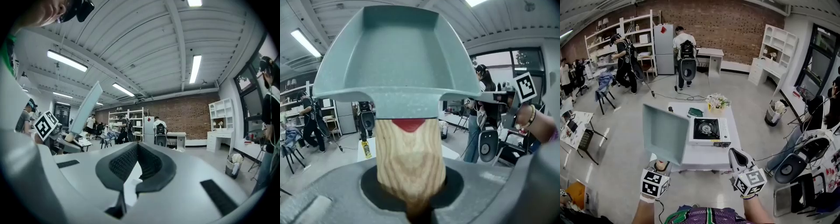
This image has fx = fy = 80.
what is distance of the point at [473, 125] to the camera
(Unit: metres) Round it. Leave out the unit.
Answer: 1.1
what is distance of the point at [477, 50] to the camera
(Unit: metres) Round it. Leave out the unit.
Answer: 2.0
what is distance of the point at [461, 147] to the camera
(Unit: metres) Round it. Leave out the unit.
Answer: 1.9
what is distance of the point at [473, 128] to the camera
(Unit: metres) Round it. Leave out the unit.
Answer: 1.1
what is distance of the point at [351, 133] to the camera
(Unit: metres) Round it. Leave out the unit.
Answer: 2.2
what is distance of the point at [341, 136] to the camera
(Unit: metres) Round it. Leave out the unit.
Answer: 2.0
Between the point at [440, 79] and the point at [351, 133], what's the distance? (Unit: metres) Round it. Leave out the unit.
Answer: 3.3
